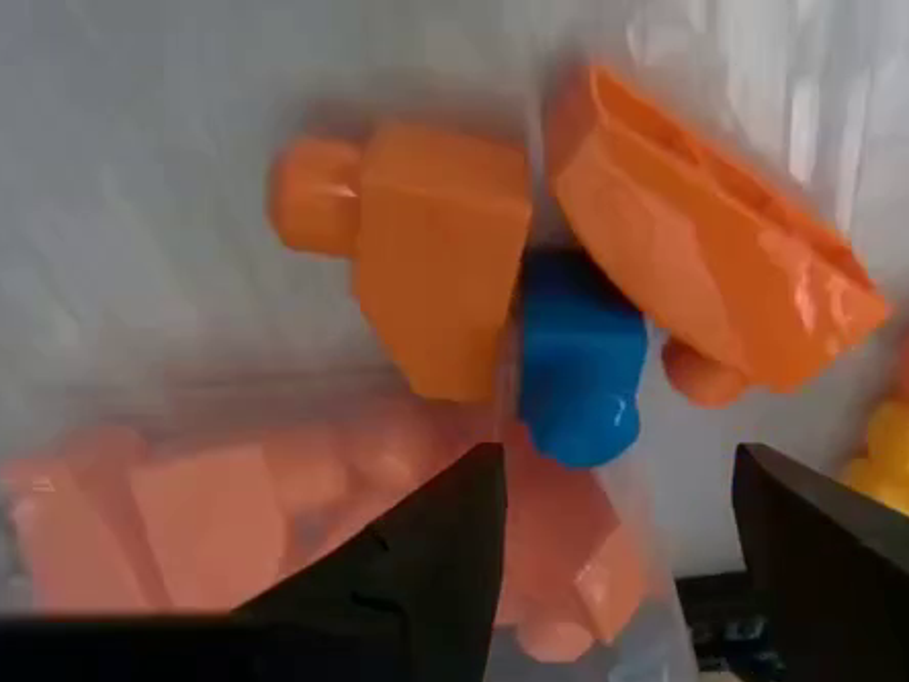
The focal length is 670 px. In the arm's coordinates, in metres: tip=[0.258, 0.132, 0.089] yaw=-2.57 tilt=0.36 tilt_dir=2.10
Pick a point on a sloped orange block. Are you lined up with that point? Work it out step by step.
Sloped orange block: pixel (203, 490)
Spot straight below the gripper: (602, 269)
Offset right in the picture ≈ -0.115 m
Offset up in the picture ≈ -0.071 m
Picture right, in the arm's axes = (cos(yaw), sin(yaw)) = (cos(-2.57), sin(-2.57)) = (-0.841, -0.541)
Picture up, in the arm's axes = (-sin(yaw), cos(yaw)) = (0.541, -0.841)
Move = offset right × picture right + offset up × picture up = -0.115 × (-0.841, -0.541) + (-0.071) × (0.541, -0.841) = (0.058, 0.122) m
Goal = tip + move = (0.258, 0.132) + (0.058, 0.122) = (0.316, 0.254) m
Length of the move = √(0.058² + 0.122²) = 0.135 m
Lined up (within 0.02 m)? 0.135 ≥ 0.02, so no
